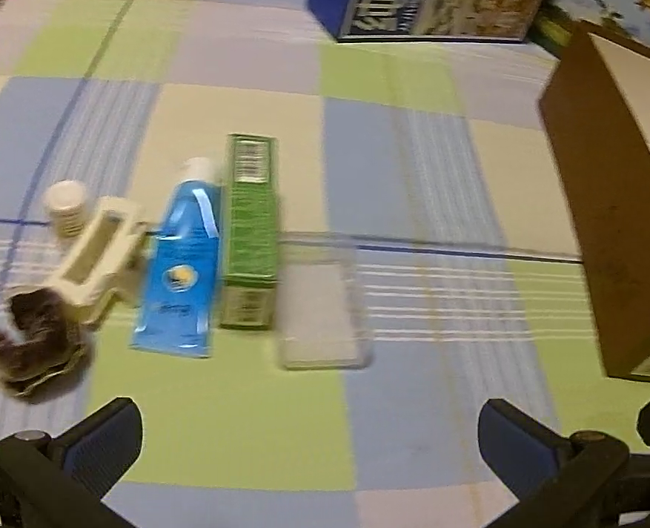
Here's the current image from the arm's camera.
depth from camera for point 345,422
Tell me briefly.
About 309 millimetres.
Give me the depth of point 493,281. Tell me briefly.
The camera is 401 millimetres from point 493,281.
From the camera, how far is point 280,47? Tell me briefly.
About 532 millimetres.
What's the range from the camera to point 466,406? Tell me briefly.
Looks like 332 millimetres.
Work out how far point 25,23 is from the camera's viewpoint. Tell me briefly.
It's roughly 485 millimetres from the lens.
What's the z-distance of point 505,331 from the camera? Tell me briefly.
Point 505,331 sits about 375 millimetres away.
